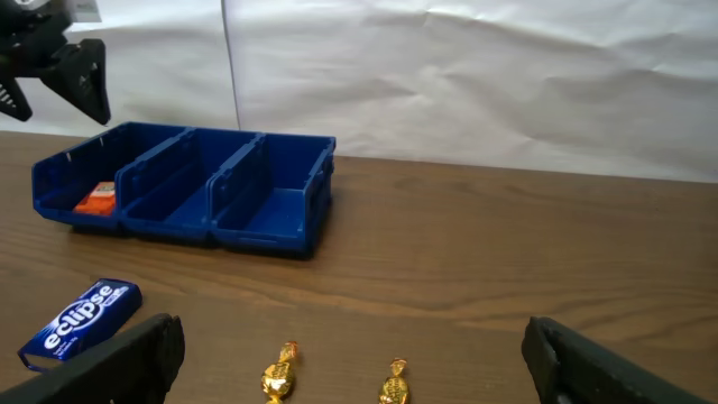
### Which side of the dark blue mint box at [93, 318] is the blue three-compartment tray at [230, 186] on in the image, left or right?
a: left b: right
b

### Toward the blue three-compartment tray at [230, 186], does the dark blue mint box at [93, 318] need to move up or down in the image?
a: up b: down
a

